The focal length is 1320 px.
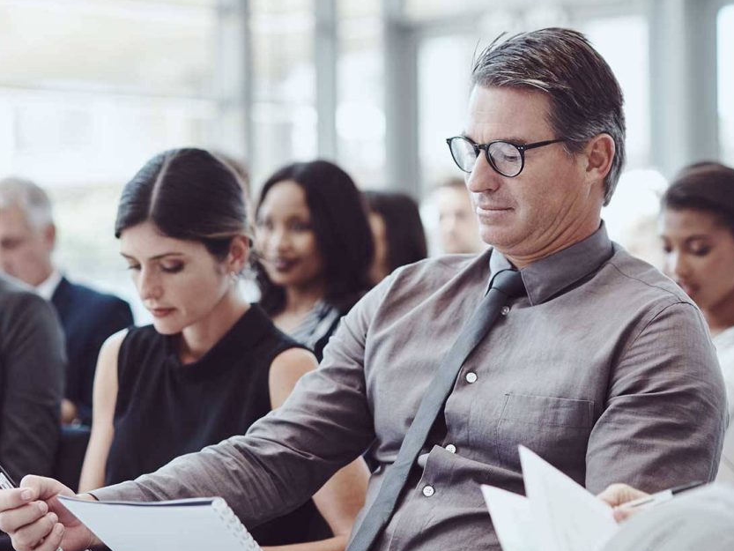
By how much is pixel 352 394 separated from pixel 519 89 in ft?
1.88

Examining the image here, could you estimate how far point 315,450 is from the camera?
7.02 feet

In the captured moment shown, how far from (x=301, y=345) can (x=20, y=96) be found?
5605 millimetres

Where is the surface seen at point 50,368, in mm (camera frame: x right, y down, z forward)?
(-720, 211, 3019)

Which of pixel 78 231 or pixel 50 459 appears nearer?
pixel 50 459

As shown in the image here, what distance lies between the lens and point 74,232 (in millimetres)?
8038

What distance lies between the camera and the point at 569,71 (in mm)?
1938

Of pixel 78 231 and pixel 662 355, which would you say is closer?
pixel 662 355

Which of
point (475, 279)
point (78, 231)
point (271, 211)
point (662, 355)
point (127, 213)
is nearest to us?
point (662, 355)

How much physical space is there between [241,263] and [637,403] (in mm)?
1126

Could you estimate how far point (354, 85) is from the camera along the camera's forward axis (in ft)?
30.9

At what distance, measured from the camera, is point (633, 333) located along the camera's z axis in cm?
183

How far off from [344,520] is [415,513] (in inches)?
17.0

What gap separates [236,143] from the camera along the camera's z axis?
8619 mm

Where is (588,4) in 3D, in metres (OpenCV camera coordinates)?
(1.49, -1.82, 8.91)

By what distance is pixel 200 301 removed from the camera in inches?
101

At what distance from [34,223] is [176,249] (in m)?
2.09

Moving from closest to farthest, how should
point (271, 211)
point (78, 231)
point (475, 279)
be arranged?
point (475, 279)
point (271, 211)
point (78, 231)

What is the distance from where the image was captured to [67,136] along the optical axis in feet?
26.0

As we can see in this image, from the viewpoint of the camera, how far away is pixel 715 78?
8.38 m

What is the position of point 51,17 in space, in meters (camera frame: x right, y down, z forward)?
(-1.87, -1.53, 7.93)

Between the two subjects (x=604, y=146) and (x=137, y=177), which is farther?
(x=137, y=177)

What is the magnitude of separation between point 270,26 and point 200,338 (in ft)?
21.5
